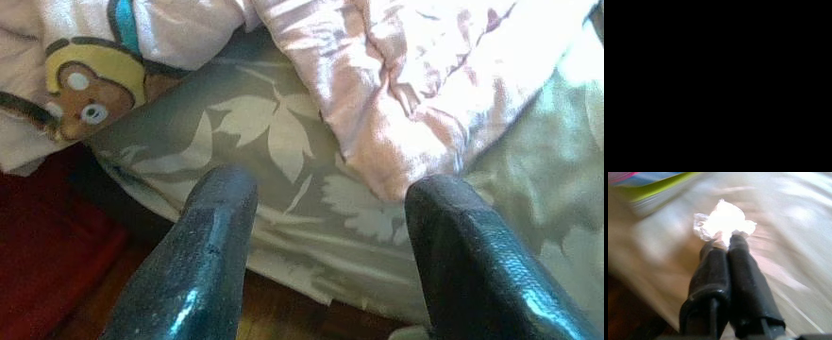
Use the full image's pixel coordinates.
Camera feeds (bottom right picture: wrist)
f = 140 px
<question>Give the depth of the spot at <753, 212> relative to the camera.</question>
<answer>12.1cm.</answer>
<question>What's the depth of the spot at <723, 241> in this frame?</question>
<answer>8.0cm.</answer>
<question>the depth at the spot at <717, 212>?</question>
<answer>11.1cm.</answer>
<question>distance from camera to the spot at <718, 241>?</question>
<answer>8.1cm.</answer>
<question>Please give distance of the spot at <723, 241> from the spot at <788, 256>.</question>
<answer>5.9cm.</answer>
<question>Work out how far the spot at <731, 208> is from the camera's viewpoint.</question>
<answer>11.4cm.</answer>
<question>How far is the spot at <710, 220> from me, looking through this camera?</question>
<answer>10.6cm.</answer>
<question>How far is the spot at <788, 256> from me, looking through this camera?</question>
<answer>11.0cm.</answer>
